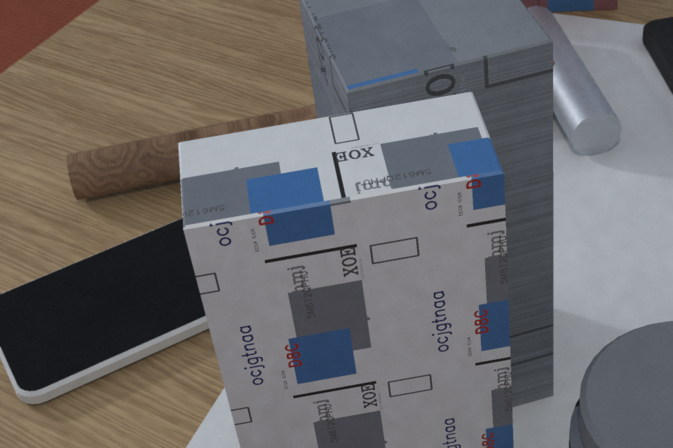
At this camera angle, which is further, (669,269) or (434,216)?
(669,269)

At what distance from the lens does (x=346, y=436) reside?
404 mm

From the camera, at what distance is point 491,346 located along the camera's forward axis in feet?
1.265

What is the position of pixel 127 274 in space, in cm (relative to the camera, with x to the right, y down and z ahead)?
(-10.2, 2.5, 60.4)

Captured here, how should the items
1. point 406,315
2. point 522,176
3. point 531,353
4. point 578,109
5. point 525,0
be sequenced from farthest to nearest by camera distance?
point 525,0, point 578,109, point 531,353, point 522,176, point 406,315

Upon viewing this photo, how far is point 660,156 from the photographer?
63.8 centimetres

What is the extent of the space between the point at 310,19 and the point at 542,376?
18.3 cm

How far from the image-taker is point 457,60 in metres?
0.407

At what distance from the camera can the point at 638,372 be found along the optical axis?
400mm

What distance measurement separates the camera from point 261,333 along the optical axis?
0.369 meters

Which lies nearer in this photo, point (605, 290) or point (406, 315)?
point (406, 315)

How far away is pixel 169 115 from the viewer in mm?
720

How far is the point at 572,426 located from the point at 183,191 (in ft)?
0.511

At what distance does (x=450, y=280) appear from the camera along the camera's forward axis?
0.365 metres

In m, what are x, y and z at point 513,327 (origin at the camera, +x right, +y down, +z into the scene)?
(0.070, 0.041, 0.493)

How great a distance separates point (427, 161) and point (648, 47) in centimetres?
39.6

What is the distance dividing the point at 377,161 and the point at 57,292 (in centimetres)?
29.4

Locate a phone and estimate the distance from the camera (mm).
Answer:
(99, 314), 585 mm
